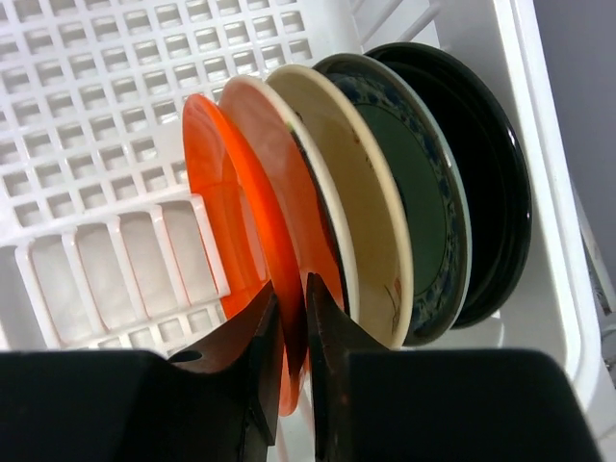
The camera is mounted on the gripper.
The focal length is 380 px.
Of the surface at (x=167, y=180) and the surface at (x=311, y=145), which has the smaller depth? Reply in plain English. Checking the surface at (x=167, y=180) against the surface at (x=311, y=145), the one with less depth is the surface at (x=311, y=145).
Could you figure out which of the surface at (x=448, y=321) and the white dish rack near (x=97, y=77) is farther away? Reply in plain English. Measured from the camera, the farther of the surface at (x=448, y=321) and the white dish rack near (x=97, y=77) is the white dish rack near (x=97, y=77).
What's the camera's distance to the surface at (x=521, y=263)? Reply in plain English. The range from the camera to the surface at (x=521, y=263) is 15.1 centimetres.
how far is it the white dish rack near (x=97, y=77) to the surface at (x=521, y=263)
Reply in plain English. The white dish rack near (x=97, y=77) and the surface at (x=521, y=263) sit about 26.4 centimetres from each other.
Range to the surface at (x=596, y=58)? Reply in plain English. The range from the camera to the surface at (x=596, y=58) is 28.1 centimetres.
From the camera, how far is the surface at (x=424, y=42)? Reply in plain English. In camera coordinates, the surface at (x=424, y=42) has a depth of 18.9 centimetres.
